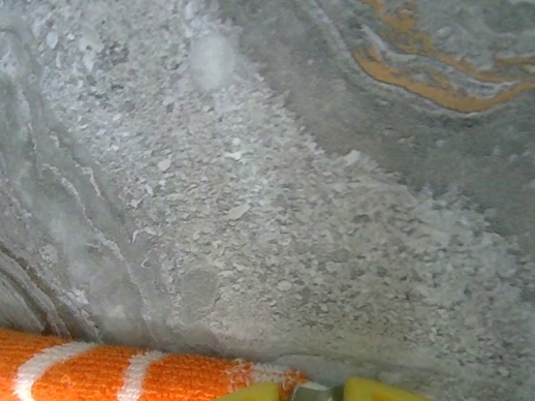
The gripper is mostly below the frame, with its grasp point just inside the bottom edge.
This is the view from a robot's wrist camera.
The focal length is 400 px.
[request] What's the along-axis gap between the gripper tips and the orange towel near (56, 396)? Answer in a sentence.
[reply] The approach-axis offset between the TCP and the orange towel near (56, 396) is 0.9 cm.
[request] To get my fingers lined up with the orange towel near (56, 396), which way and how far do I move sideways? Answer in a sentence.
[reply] The lateral move that lines the hand up with the orange towel near (56, 396) is 6.8 cm left.
